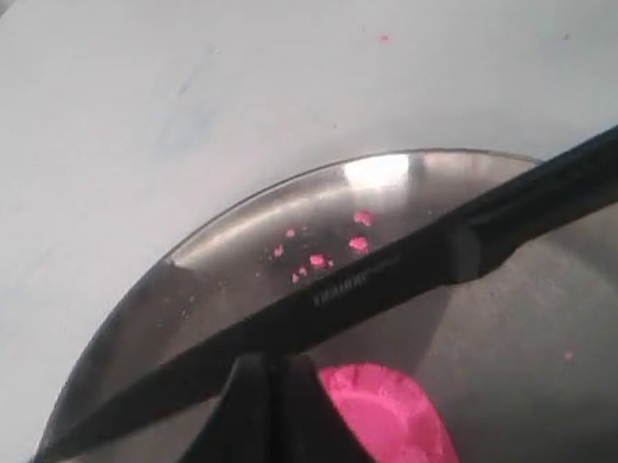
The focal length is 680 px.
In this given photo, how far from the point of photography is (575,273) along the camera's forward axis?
258mm

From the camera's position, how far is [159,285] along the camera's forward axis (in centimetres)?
31.3

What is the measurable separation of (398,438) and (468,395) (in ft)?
0.12

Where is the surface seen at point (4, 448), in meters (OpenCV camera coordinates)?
(-0.131, 0.094, 0.291)

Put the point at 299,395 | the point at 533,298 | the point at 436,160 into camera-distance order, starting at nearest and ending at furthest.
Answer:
the point at 299,395, the point at 533,298, the point at 436,160

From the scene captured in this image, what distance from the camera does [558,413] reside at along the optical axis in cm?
22.8

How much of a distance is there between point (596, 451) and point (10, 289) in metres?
0.29

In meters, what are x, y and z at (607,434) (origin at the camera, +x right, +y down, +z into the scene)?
(0.091, 0.062, 0.218)

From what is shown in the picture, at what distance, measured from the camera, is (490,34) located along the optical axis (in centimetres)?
38.0

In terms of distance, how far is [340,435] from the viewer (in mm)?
89

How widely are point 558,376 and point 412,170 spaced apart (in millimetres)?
110

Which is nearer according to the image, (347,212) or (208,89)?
(347,212)

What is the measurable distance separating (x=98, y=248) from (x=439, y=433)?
0.713 ft

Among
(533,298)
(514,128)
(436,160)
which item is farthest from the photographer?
(514,128)

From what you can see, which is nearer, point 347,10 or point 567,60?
point 567,60

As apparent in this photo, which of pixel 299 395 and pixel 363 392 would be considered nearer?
pixel 299 395

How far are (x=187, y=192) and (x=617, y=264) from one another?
214mm

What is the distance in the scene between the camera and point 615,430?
8.61 inches

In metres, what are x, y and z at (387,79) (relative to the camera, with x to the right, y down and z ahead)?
(0.043, -0.083, 0.380)

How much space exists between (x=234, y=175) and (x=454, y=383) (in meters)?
0.17

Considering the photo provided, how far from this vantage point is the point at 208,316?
302 millimetres

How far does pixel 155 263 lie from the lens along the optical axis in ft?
1.05

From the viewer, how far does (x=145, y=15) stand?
53.5 centimetres
